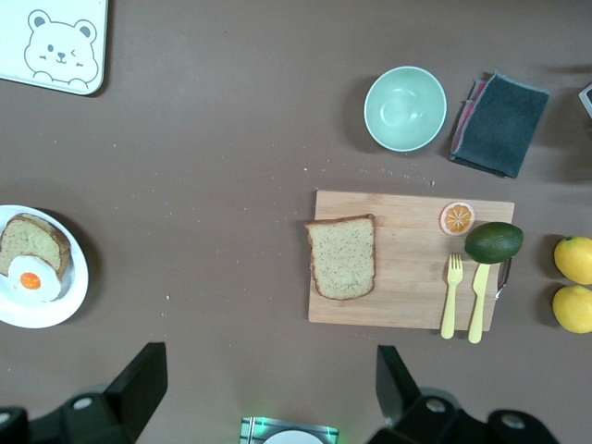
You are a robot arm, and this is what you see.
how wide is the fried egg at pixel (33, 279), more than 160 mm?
no
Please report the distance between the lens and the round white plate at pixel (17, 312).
approx. 642 mm
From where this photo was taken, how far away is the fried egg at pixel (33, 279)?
approx. 611 mm
